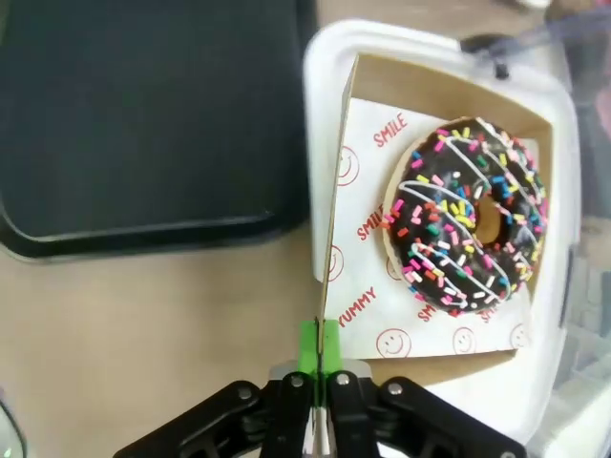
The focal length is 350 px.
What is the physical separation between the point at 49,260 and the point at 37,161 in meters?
0.07

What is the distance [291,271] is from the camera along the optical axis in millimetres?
247

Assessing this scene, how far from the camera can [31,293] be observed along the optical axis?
202 mm

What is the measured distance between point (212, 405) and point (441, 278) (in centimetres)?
9.8

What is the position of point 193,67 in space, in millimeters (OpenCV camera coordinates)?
(-79, -118, 213)

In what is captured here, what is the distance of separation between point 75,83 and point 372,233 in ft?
0.75

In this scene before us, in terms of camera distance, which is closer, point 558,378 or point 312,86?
point 312,86

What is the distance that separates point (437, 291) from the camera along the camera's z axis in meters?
0.14

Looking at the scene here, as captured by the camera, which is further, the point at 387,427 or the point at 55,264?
the point at 55,264

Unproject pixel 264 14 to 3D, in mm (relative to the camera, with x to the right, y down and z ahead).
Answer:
(-30, -164, 217)

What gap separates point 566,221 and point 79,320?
0.47 meters

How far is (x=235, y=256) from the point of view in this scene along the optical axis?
236 mm

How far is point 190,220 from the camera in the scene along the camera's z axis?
22.6 cm

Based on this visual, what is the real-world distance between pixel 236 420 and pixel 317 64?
0.683 feet

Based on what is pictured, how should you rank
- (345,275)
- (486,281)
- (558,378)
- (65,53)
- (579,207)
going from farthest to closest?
1. (558,378)
2. (579,207)
3. (65,53)
4. (345,275)
5. (486,281)

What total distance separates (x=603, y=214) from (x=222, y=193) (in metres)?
0.41

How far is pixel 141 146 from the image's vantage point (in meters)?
0.21

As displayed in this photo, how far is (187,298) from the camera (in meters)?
0.23

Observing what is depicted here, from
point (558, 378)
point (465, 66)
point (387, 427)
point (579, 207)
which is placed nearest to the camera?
point (387, 427)

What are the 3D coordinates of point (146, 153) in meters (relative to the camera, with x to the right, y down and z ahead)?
(-0.109, -0.057, 0.214)

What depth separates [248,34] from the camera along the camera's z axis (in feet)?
0.71

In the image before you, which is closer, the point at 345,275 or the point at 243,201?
the point at 345,275

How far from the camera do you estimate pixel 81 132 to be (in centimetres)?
20.0
